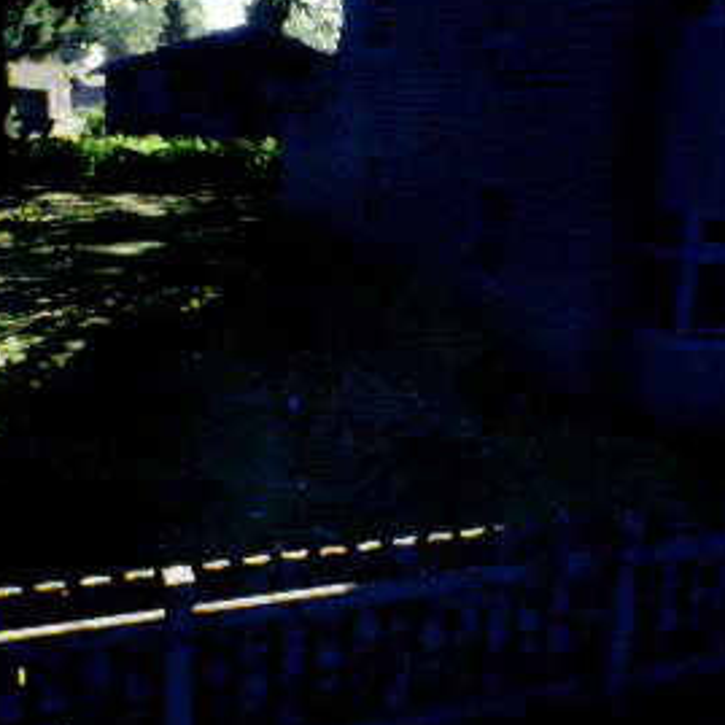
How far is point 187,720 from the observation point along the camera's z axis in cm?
438

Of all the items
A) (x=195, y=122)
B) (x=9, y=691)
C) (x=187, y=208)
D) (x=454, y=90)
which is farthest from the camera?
(x=195, y=122)

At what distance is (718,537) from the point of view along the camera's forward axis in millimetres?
5266

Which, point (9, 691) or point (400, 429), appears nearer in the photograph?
point (9, 691)

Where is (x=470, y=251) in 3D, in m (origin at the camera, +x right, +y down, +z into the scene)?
(1.64, -1.75, 13.08)

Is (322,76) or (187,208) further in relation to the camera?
(187,208)

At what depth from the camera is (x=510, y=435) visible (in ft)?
31.3

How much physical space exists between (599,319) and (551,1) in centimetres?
405

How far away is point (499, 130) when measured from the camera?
11963mm

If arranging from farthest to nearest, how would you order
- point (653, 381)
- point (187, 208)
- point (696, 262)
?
point (187, 208) > point (653, 381) > point (696, 262)

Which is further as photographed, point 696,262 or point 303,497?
point 696,262

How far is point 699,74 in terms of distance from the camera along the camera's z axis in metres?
8.91

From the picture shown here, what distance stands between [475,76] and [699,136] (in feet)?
14.5

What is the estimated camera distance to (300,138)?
72.1ft

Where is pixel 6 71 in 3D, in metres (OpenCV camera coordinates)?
(-18.01, -14.83, 41.92)

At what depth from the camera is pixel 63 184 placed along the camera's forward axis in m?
30.8

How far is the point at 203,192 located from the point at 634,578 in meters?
28.5

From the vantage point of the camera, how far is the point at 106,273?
16.9 meters

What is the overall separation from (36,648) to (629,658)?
11.0 ft

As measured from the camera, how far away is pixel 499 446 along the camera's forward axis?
30.7ft

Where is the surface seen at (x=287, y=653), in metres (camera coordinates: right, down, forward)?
(-0.39, 1.44, 4.56)

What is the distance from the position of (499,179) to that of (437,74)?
286cm

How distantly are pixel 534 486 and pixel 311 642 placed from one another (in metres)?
3.25
